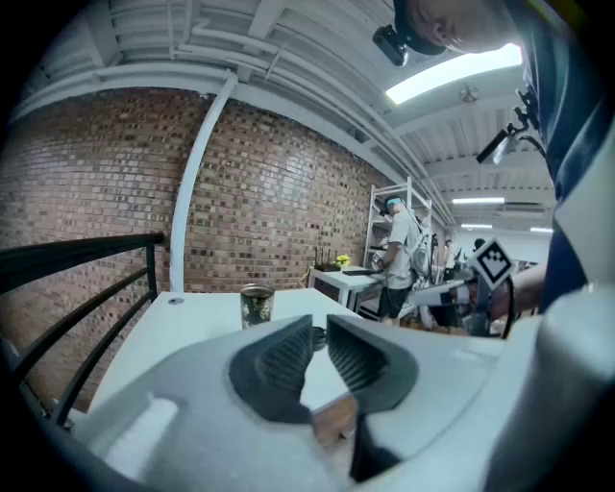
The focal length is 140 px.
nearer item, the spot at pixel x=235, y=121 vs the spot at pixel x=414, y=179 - the spot at pixel x=235, y=121
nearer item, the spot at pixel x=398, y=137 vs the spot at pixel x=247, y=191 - the spot at pixel x=247, y=191
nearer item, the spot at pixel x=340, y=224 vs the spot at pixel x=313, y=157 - the spot at pixel x=313, y=157
